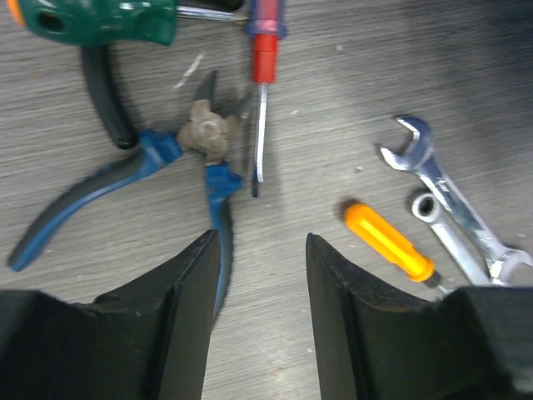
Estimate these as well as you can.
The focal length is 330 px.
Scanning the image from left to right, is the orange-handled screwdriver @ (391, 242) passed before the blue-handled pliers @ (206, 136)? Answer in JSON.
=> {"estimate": "no"}
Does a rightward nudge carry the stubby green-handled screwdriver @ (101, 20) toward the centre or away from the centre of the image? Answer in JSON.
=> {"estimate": "toward the centre"}
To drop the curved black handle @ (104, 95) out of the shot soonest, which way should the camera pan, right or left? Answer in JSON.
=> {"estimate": "right"}
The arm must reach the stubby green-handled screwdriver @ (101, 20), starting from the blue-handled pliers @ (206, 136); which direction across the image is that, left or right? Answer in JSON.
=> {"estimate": "left"}
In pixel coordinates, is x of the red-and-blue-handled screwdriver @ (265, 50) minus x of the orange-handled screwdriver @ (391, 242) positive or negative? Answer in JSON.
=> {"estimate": "negative"}
